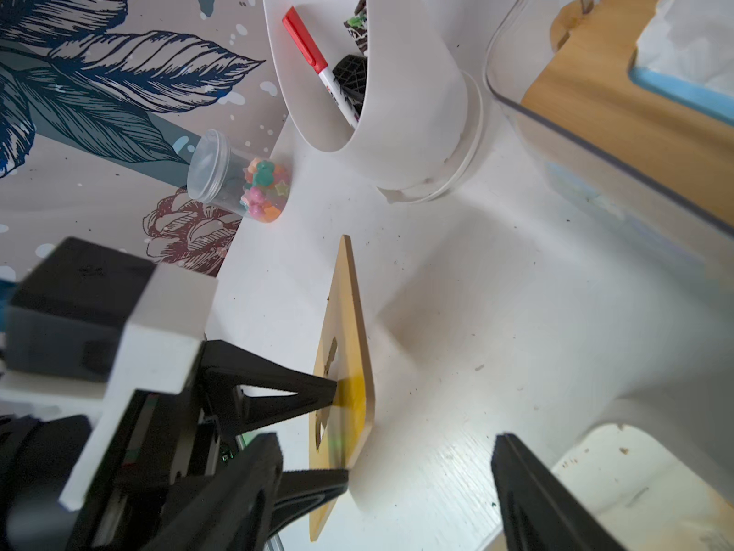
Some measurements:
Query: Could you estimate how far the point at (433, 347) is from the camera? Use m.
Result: 0.255 meters or so.
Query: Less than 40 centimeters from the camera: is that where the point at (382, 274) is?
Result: yes
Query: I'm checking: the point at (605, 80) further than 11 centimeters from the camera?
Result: yes
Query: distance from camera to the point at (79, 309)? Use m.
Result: Estimated at 0.087 meters.
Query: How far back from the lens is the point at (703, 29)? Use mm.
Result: Estimated at 108 millimeters.
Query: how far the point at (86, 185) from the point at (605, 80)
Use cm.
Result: Estimated: 60.0 centimeters.
